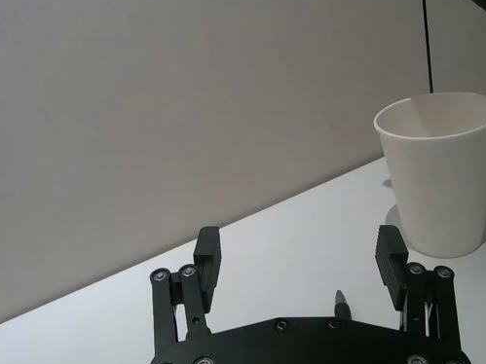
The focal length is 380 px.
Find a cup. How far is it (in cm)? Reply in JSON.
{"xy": [449, 216], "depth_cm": 28.0}
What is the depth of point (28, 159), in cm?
33.3
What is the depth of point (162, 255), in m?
0.405
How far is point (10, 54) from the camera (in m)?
0.304
